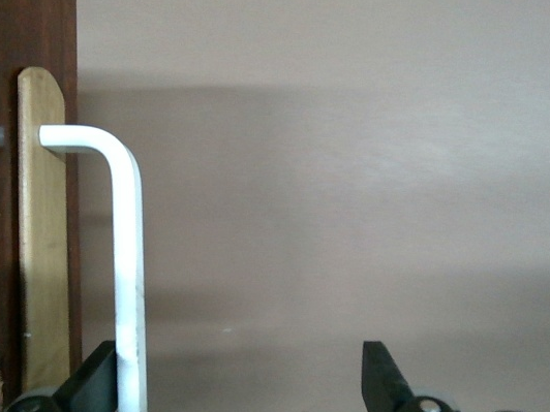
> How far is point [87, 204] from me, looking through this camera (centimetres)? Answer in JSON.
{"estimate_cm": 28.1}
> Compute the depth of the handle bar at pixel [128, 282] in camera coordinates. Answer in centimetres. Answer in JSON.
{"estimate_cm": 13.6}
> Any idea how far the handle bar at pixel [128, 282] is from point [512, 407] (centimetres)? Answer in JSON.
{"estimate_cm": 28.1}
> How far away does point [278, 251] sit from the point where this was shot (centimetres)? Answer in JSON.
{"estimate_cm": 28.2}
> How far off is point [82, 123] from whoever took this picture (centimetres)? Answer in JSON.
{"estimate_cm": 28.8}
